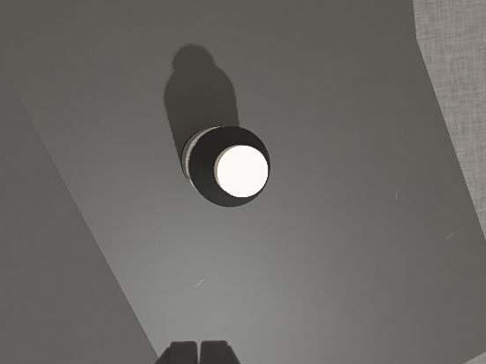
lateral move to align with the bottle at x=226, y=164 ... Right 0.3 inches
